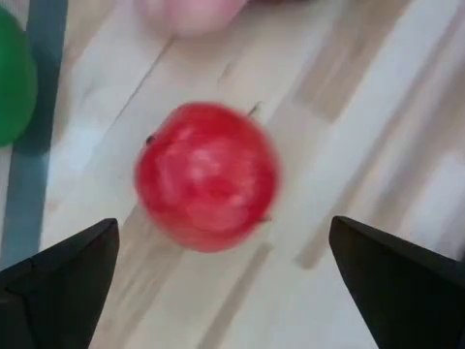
Euclidean distance, fingertips → the apple @ 205,176? Use a full sentence. Answer: Distance from the claw tips to the apple @ 205,176 is estimated at 3.8 cm.
